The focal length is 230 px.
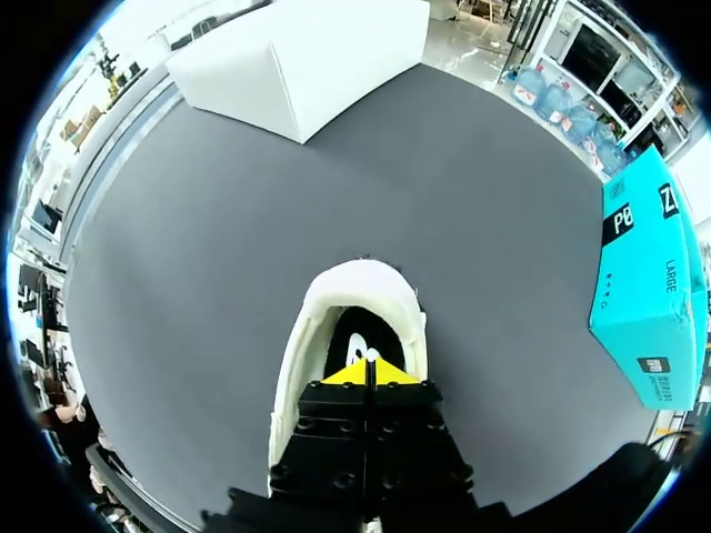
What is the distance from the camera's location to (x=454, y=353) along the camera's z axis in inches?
7.30

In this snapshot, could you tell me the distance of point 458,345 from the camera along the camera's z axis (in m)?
0.187

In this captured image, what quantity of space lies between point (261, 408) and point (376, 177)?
0.252 meters

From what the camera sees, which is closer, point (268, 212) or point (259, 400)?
point (259, 400)

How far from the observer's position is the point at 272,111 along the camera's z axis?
0.195m

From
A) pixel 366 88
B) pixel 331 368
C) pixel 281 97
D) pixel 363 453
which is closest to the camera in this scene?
pixel 363 453

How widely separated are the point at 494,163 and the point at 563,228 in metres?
0.121

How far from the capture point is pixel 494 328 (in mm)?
190

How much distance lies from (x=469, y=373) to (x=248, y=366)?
199 millimetres

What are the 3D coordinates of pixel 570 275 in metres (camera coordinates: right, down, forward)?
(0.235, 0.003, 0.203)

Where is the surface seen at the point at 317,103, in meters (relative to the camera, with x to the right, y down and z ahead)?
(-0.060, -0.185, 0.201)

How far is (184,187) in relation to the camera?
0.747 ft

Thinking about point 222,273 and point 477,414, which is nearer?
point 477,414

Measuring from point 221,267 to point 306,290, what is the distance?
0.097m

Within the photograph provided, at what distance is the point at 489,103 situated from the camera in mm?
270

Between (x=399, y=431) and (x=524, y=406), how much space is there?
199 mm

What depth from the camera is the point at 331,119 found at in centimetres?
24.3

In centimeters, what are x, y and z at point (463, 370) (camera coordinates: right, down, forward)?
(8.0, 8.5, 18.2)

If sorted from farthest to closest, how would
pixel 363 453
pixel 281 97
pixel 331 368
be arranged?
pixel 281 97 > pixel 331 368 > pixel 363 453

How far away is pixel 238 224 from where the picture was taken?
0.213 m

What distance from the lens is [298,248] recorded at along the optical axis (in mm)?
207

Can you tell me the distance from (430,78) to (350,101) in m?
0.167

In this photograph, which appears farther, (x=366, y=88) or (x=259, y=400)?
(x=366, y=88)
